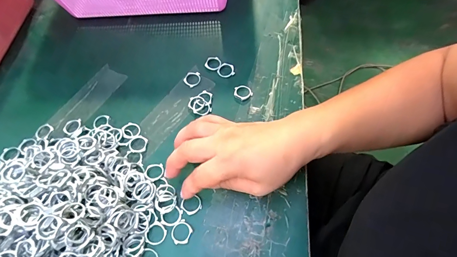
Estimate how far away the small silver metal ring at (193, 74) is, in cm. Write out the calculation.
Edges: (182, 79), (201, 79)
Real size ≈ 2.4 cm
Size in the image = 201 - 182 = 19 px
Focal length ≈ 280 px
Distance from the camera = focal length × real size / size in the image = 280 × 2.4 / 19 = 35.4 cm
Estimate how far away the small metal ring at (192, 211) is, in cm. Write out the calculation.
Edges: (180, 208), (201, 200)
Real size ≈ 2.3 cm
Size in the image = √((201 - 180)² + (208 - 200)²) = 22 px
Distance from the camera = focal length × real size / size in the image = 280 × 2.3 / 22 = 29.3 cm
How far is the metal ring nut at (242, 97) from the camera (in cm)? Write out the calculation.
Edges: (233, 93), (252, 93)
Real size ≈ 2.5 cm
Size in the image = 252 - 233 = 19 px
Distance from the camera = focal length × real size / size in the image = 280 × 2.5 / 19 = 36.8 cm
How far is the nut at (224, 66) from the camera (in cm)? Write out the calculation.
Edges: (216, 72), (235, 72)
Real size ≈ 2.5 cm
Size in the image = 235 - 216 = 19 px
Distance from the camera = focal length × real size / size in the image = 280 × 2.5 / 19 = 36.8 cm
